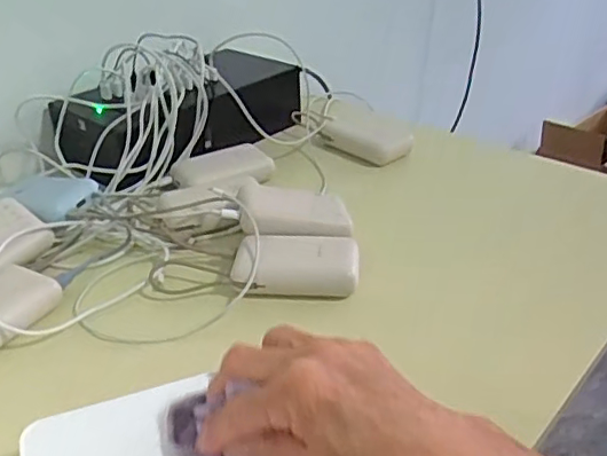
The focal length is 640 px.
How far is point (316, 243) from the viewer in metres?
0.549

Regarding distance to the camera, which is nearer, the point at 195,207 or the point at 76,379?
the point at 76,379

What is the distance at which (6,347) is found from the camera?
47.4cm

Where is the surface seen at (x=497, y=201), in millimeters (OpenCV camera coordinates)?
(271, -38, 891)

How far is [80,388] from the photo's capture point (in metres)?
0.450

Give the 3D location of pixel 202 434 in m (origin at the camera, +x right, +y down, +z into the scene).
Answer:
(-0.054, 0.110, 0.339)

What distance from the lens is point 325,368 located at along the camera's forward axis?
307 millimetres

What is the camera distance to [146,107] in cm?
65.9

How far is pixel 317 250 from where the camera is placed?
1.765 ft

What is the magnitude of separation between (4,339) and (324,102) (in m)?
0.565

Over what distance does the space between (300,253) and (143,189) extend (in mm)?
220

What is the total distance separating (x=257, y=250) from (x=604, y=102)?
7.016 feet

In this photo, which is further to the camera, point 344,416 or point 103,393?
point 103,393

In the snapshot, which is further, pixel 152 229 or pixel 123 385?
pixel 152 229

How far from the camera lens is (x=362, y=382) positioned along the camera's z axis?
0.309 metres

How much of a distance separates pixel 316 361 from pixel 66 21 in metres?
0.631

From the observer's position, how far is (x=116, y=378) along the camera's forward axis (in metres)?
0.466

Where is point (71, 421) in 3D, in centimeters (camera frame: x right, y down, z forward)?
(-13.4, 11.2, 36.9)

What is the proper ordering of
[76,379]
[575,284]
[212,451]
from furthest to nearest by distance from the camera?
1. [575,284]
2. [76,379]
3. [212,451]

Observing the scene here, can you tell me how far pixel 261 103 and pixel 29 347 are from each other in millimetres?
435

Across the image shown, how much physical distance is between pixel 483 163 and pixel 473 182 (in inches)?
1.21

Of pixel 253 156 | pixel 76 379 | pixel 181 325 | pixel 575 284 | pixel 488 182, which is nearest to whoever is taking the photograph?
pixel 76 379

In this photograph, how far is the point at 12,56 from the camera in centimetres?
84.1
